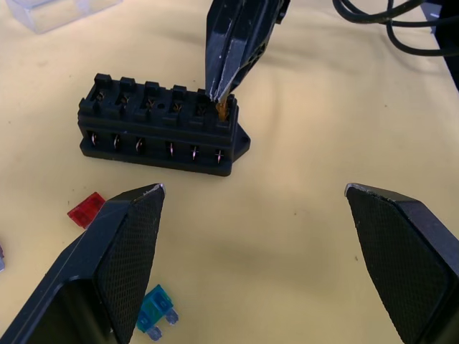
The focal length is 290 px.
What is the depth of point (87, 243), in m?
0.06
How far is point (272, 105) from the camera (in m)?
0.23
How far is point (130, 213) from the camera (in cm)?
7.2
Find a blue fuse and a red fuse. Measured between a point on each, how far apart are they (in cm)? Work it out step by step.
Blue fuse: pixel (156, 304), depth ≈ 12.9 cm
Red fuse: pixel (84, 211), depth ≈ 15.5 cm
Difference in the image plane ≈ 6.0 cm
Depth difference = 15.5 - 12.9 = 2.6 cm
Total distance = √(difference in the image plane² + depth difference²) = √(6.0² + 2.6²) = 6.5 cm
